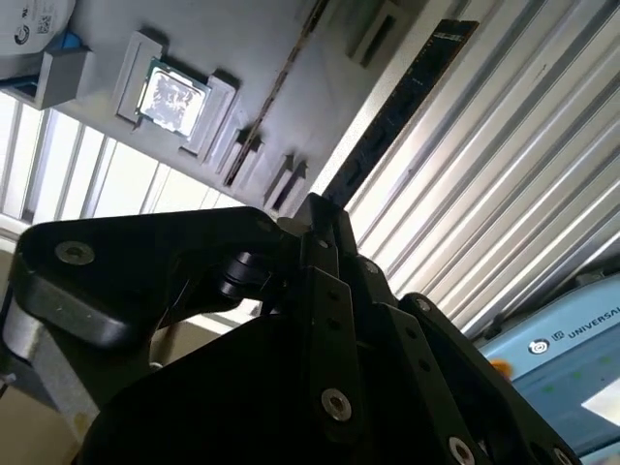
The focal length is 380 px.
Q1. the depth at the ribbed table at (524, 144)? Report lengths in mm. Answer in JSON.
A1. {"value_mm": 270}

Q2. Give a pixel on any ram, and its distance along the optical axis in mm. Answer in JSON.
A2. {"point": [402, 108], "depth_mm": 137}

